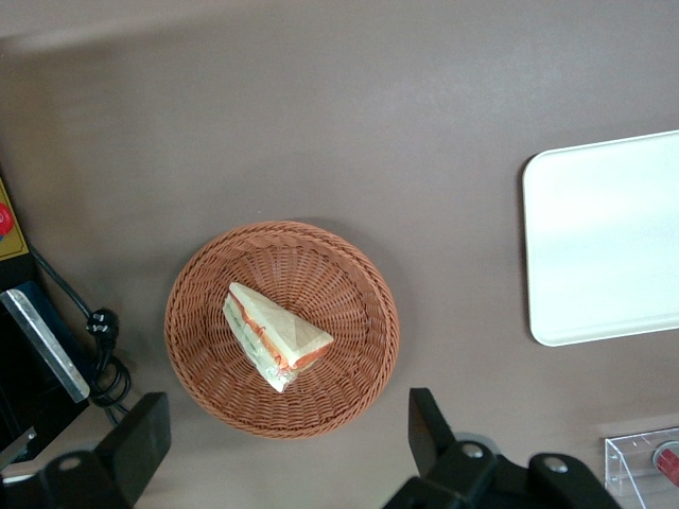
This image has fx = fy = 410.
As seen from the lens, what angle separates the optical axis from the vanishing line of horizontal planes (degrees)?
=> around 77 deg
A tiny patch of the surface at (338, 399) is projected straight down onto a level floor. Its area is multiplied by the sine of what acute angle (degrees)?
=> around 34 deg
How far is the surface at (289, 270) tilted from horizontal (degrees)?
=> around 6 deg
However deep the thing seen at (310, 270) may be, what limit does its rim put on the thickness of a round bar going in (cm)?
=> around 27 cm
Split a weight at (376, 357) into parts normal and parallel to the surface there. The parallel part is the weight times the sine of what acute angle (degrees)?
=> around 61 deg
